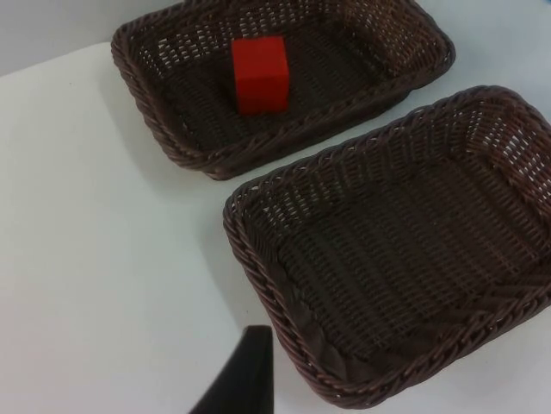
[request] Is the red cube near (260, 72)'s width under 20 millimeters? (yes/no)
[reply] No
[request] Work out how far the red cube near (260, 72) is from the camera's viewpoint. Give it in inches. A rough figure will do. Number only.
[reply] 19
